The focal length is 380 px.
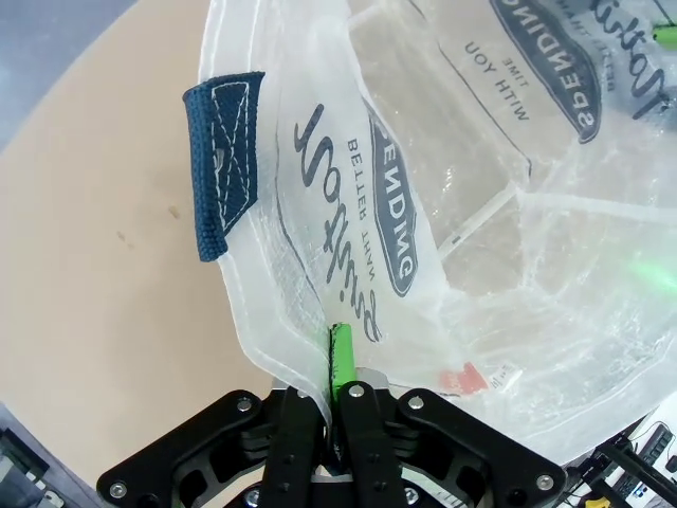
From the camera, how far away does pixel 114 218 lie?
0.309 meters

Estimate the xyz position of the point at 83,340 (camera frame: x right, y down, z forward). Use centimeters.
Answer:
(-26.8, 7.0, 32.1)

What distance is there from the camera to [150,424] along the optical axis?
1.161ft

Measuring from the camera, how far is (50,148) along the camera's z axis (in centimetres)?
27.7

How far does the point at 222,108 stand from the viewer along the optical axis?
8.2cm

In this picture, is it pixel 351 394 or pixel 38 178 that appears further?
pixel 38 178

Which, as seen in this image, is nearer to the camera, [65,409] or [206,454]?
[206,454]

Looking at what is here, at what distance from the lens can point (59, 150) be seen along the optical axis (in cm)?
28.0

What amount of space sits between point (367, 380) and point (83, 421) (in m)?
0.398

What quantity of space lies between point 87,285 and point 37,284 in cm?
6.4

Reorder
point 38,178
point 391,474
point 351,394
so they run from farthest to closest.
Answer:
point 38,178
point 351,394
point 391,474

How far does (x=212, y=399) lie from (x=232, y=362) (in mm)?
49

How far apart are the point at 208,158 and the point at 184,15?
0.316 m

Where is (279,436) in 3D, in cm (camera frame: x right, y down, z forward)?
(-1.7, 4.1, 8.8)

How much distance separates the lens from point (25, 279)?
11.61 inches

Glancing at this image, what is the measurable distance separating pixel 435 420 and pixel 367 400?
19 mm

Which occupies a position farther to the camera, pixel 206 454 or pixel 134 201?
pixel 134 201

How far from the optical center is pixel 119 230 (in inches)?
12.27

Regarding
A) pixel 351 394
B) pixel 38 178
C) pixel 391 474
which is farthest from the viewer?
pixel 38 178

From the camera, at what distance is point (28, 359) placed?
308mm

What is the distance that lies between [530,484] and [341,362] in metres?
0.070

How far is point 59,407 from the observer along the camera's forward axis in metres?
0.326

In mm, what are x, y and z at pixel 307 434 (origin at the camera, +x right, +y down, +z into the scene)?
(-10, 41, 89)
